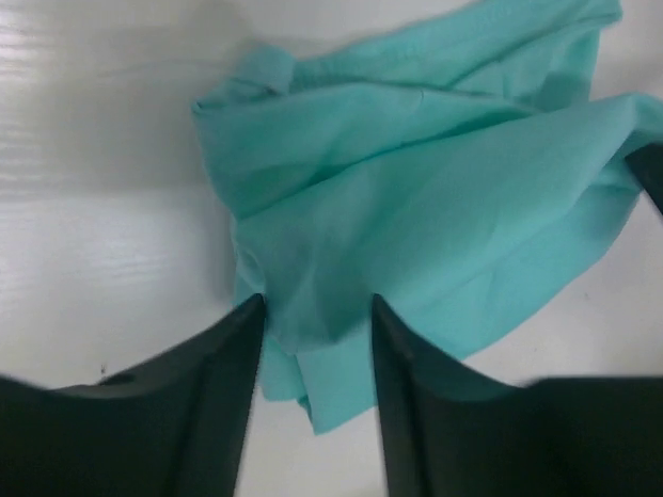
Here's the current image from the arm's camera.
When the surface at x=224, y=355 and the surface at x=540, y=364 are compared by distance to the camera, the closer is the surface at x=224, y=355.
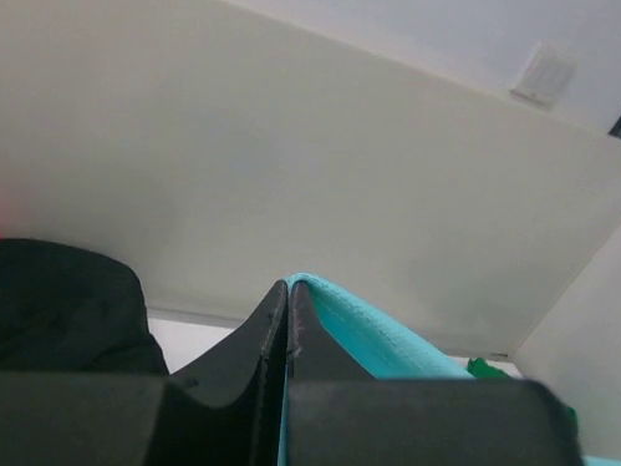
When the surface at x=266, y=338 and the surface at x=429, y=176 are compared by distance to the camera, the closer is the surface at x=266, y=338.
